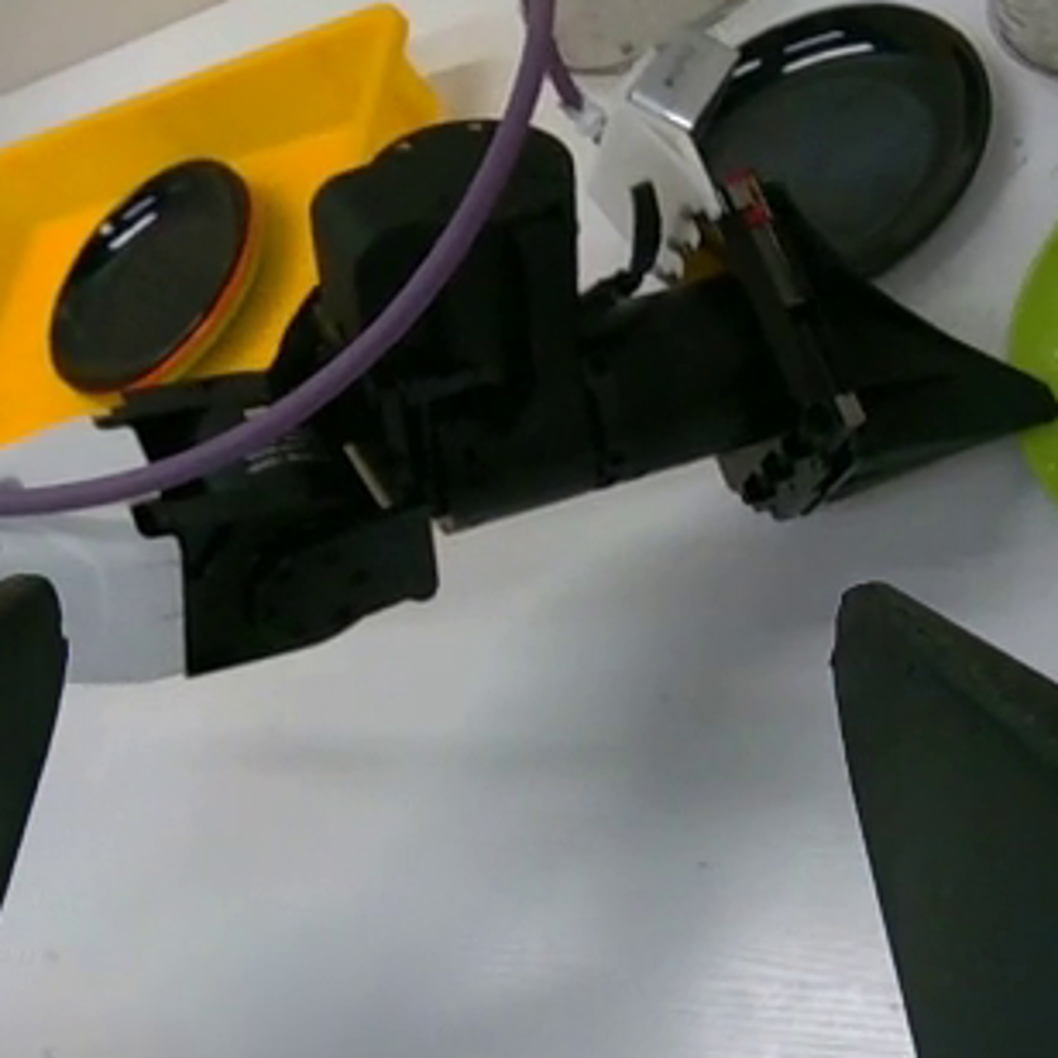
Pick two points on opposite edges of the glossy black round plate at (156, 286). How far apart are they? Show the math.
Physical span ≈ 14.4 cm
Opposite edges: (73, 383), (238, 176)
Span in the image = sqrt((238 - 73)^2 + (383 - 176)^2) = 265 px
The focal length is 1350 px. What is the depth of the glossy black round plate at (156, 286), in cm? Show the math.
Depth = focal length * physical span / span in the image = 1350 * 14.4 / 265 = 73.4 cm
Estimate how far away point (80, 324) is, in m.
0.760
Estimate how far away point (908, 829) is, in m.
0.123
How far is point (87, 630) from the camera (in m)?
0.353
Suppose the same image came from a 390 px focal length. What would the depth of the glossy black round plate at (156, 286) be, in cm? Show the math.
Depth = focal length * physical span / span in the image = 390 * 14.4 / 265 = 21.2 cm
